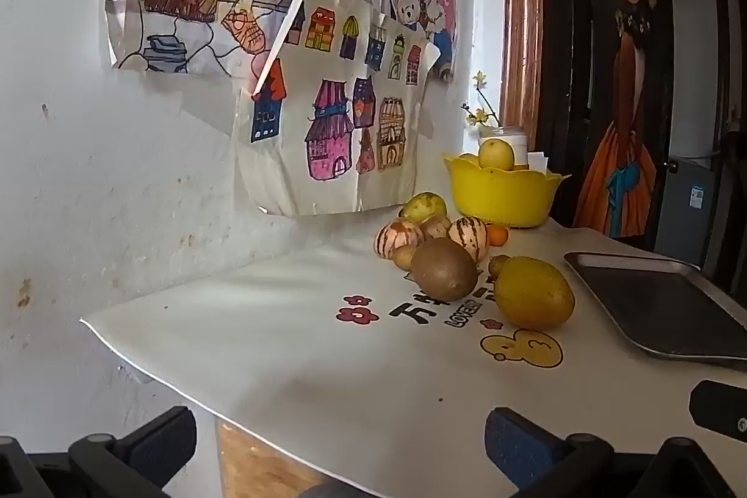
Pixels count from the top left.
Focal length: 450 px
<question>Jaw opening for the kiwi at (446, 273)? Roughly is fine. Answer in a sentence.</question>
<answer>The real width of the kiwi at (446, 273) is roughly 5 cm.</answer>
